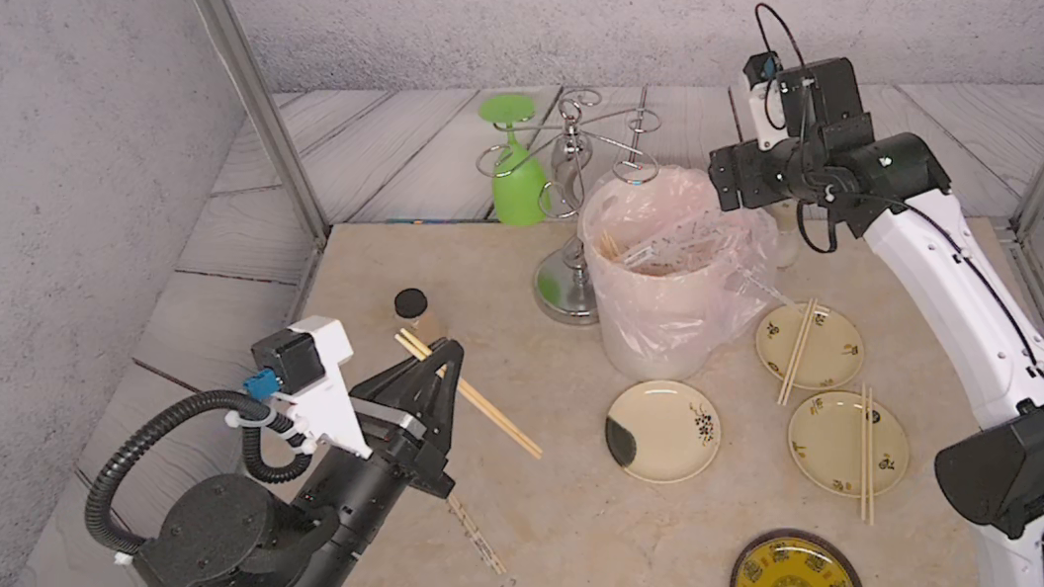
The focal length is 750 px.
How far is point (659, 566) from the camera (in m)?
0.881
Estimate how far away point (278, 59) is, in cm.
104.4
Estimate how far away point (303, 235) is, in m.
1.242
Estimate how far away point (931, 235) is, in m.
0.564
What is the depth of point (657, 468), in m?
0.939
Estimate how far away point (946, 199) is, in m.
0.585
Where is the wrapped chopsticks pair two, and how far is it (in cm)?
(524, 581), 86.7 cm
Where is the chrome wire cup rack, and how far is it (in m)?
(565, 191), 0.984 m
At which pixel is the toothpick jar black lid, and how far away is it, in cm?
(412, 301), 102.2 cm
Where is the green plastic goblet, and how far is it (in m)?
(518, 181), 1.036 m
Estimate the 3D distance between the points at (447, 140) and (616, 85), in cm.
27.5
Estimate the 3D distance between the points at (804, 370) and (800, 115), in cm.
48.4
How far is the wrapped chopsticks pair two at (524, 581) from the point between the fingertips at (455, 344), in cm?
43.2
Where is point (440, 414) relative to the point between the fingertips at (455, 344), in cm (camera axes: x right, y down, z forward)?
-0.6, 4.9, -2.1
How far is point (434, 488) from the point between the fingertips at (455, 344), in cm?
11.0
